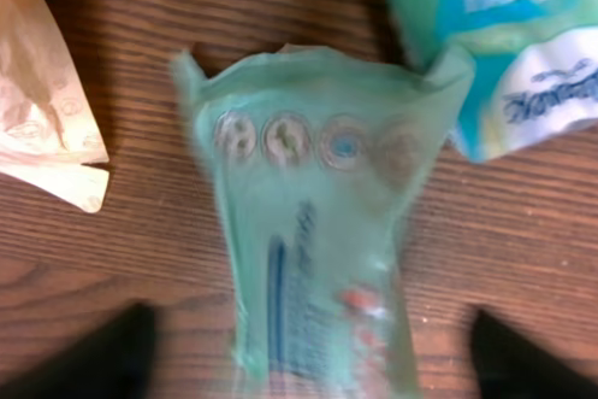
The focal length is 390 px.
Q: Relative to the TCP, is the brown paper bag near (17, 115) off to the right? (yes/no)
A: No.
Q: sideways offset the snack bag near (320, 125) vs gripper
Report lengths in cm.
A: Right 0.4 cm.
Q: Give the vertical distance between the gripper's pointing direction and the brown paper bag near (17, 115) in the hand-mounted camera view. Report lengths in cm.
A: Up 4.5 cm.
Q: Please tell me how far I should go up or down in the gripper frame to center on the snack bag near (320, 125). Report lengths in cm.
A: Up 4.0 cm.
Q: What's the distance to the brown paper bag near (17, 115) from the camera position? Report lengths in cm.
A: Around 9.6 cm.
